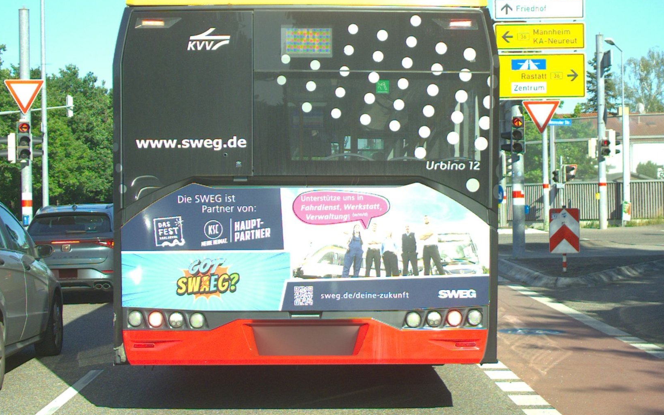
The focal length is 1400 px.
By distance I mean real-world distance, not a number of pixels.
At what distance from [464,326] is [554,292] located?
41.4 feet

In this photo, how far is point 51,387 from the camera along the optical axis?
11.4 metres

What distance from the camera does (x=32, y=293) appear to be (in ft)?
38.8

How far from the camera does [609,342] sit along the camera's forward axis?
48.0 feet

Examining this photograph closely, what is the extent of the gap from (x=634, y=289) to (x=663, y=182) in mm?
44324

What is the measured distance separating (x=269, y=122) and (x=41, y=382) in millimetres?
3705

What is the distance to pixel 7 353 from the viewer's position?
1098 cm

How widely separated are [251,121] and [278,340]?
1430 millimetres

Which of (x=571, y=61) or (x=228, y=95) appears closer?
(x=228, y=95)

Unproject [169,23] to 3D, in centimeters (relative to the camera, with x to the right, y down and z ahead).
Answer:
(-105, -119, 908)

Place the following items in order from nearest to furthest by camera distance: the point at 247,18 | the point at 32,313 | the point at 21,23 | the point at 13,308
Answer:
the point at 247,18 → the point at 13,308 → the point at 32,313 → the point at 21,23

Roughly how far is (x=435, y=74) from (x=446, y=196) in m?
0.78

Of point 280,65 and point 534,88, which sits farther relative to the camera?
point 534,88

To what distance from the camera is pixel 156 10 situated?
913 cm

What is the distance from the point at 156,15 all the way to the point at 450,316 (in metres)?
2.72

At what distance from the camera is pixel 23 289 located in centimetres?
1135

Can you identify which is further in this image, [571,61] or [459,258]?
[571,61]

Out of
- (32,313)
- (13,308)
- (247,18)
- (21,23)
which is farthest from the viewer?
(21,23)

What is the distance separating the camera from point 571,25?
30.6 meters

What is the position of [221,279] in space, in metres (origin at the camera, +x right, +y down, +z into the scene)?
(-0.71, 0.46, 9.02)

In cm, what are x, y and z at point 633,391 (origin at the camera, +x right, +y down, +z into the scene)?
(235, 142, 1085)

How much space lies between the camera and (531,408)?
1006 cm

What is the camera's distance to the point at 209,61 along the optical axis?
9.06m
